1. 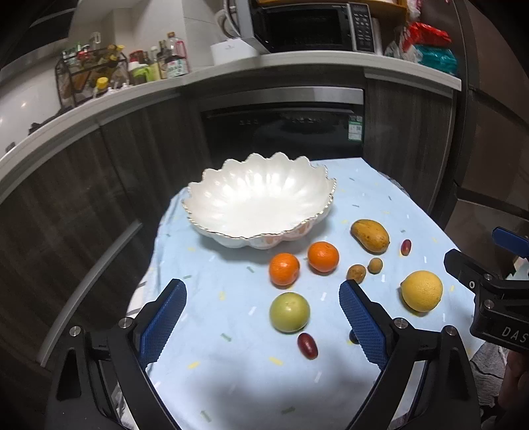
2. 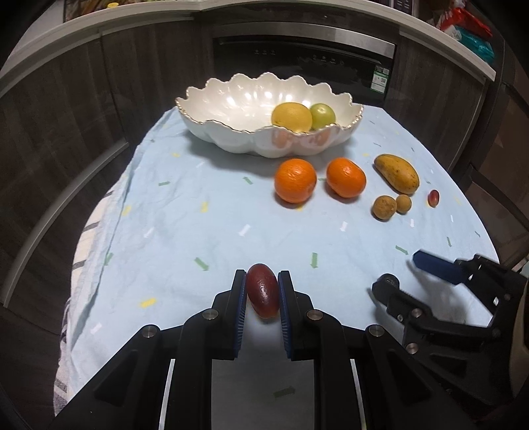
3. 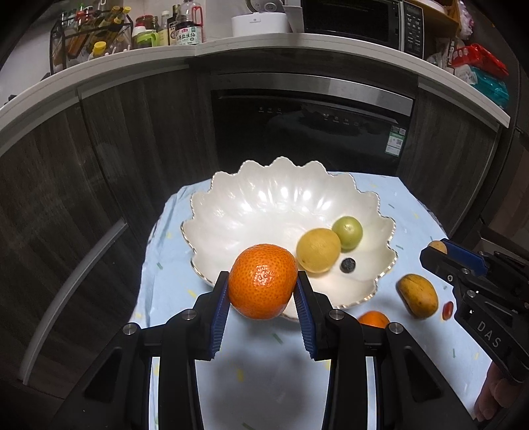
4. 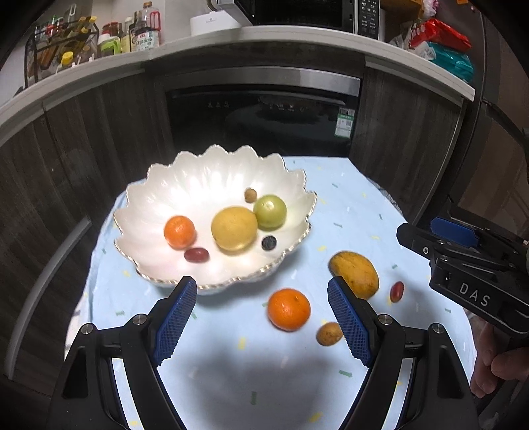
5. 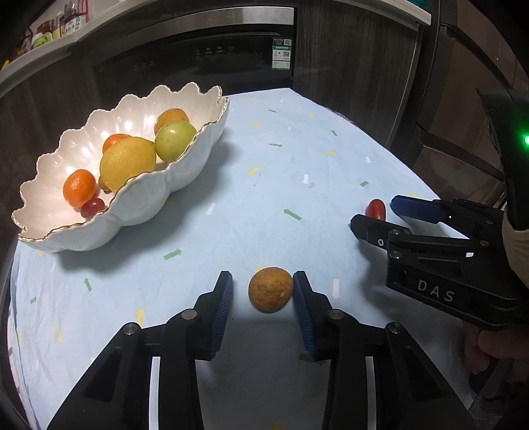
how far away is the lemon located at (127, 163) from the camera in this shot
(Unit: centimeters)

14cm

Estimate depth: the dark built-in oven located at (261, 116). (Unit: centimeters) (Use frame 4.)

51cm

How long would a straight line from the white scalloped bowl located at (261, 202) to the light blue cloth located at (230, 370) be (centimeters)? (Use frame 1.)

33cm

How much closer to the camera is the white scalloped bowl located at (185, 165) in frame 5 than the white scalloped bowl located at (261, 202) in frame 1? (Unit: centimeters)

30cm

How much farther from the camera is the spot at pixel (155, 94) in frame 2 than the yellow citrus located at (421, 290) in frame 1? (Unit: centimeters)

28cm

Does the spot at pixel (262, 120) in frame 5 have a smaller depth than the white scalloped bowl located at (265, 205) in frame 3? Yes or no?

yes

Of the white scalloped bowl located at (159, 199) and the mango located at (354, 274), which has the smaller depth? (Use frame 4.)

the mango

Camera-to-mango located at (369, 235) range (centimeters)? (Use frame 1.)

28cm

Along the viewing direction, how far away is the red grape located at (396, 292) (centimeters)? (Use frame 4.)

21cm

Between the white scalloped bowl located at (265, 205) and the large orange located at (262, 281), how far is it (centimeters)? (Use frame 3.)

26cm

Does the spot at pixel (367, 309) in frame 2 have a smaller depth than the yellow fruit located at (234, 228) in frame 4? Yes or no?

yes

